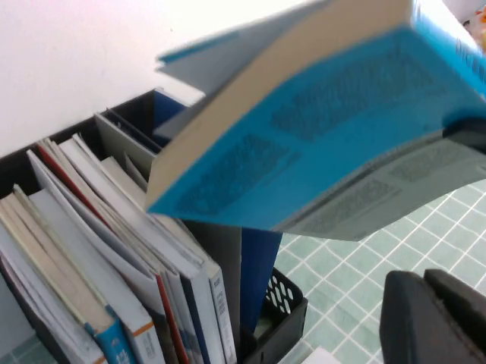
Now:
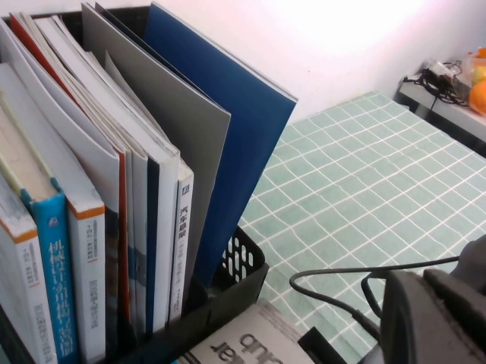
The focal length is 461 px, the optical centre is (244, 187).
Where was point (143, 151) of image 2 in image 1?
[175, 268]
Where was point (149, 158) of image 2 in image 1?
[181, 274]
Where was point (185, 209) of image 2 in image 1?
[220, 294]
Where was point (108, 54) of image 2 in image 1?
[127, 155]
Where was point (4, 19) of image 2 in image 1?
[32, 149]
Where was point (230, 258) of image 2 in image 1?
[272, 292]
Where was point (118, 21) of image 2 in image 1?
[129, 125]
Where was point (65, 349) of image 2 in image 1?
out of view
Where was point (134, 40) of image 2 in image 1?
[147, 144]
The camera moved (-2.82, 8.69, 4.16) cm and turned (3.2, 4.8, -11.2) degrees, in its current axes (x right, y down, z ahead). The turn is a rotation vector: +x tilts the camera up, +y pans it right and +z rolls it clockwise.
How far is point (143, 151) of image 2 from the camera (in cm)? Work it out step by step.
In image 1: (175, 268)
Lens distortion: small
Without the rotation = (175, 268) rotated by (-3.2, -4.8, 11.2) degrees = (117, 277)
Disparity in y = 277 − 151 = 126 px
Pixels from centre = 277 − 187 = 90 px
Depth = (focal length × move down − pixels from centre × move ahead) ÷ disparity = (461 × 8.69 − 90 × 4.16) ÷ 126 = (4006.09 − 374.4) ÷ 126 = 3631.69 ÷ 126 = 28.8 cm
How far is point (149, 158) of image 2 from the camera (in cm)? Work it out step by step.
In image 1: (181, 274)
Lens distortion: small
Without the rotation = (181, 274) rotated by (-3.2, -4.8, 11.2) degrees = (122, 284)
Disparity in y = 284 − 158 = 126 px
Pixels from centre = 284 − 187 = 97 px
Depth = (focal length × move down − pixels from centre × move ahead) ÷ disparity = (461 × 8.69 − 97 × 4.16) ÷ 126 = (4006.09 − 403.52) ÷ 126 = 3602.57 ÷ 126 = 28.6 cm
